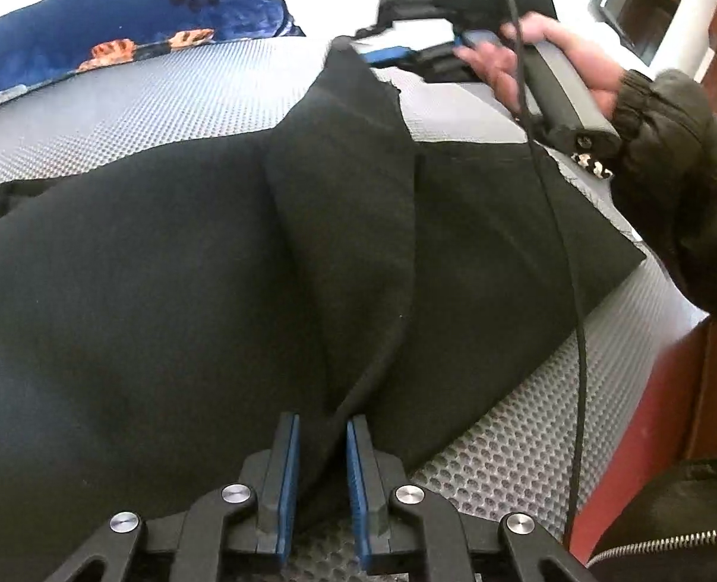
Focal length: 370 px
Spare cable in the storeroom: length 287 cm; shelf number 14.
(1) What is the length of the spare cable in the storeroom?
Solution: The spare cable in the storeroom is 287 cm long.
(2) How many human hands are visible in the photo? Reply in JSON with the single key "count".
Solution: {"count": 1}
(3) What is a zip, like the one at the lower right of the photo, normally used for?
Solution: It is used for fastening and unfastening two edges of material, such as on clothing or a bag.
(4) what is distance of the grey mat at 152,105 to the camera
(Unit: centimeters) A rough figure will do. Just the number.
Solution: 25
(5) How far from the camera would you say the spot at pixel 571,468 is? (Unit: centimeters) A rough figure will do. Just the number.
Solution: 14
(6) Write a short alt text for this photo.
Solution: Black cloth held by grippers on a textured grey surface
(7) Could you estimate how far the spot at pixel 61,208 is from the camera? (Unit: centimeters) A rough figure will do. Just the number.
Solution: 14
